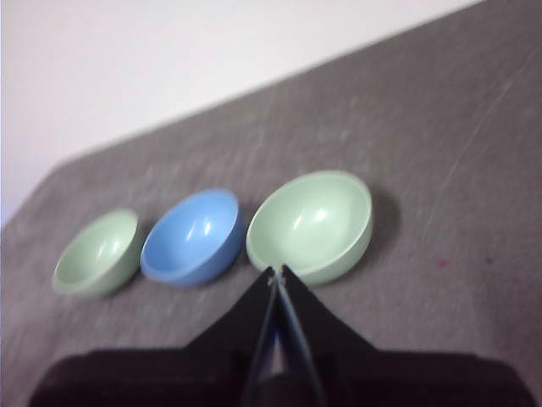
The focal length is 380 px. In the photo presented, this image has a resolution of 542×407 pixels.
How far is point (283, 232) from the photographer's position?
0.447 metres

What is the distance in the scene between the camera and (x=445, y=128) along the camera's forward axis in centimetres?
47.3

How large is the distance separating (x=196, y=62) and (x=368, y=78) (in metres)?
0.356

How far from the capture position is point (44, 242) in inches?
28.99

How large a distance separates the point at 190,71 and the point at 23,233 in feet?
1.608

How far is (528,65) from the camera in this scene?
484 millimetres

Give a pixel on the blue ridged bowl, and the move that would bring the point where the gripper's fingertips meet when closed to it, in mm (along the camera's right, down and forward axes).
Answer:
(192,235), offset (-117, 16, 399)

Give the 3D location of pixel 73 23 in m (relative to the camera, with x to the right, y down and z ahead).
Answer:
(-0.400, -0.350, 0.750)

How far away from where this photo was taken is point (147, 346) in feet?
1.439

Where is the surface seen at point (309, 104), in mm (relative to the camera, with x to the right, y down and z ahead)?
(55, -168, 658)

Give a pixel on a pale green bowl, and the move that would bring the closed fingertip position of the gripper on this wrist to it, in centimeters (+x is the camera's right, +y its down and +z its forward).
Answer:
[99, 251], offset (-26.9, 4.4, 45.4)

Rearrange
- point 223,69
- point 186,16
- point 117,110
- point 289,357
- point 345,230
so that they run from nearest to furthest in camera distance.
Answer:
point 289,357
point 345,230
point 186,16
point 223,69
point 117,110

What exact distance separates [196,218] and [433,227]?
30.3 centimetres

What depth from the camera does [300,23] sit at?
70.1 cm

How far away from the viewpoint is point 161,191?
67.5 cm

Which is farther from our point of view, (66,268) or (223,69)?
(223,69)

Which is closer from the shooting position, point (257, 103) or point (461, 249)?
point (461, 249)

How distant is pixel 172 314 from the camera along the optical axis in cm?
46.0

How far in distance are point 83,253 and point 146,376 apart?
579 mm
